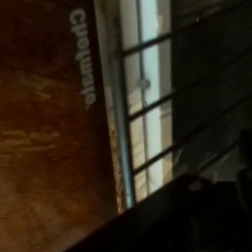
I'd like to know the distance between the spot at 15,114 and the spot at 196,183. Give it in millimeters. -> Around 86 mm.
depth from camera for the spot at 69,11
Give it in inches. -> Around 6.7 in.
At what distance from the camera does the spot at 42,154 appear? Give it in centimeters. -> Around 19.1 cm.
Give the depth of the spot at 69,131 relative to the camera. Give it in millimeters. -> Around 195 mm.
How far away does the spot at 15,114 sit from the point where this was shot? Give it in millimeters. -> Around 174 mm.
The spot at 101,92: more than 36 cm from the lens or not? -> No.
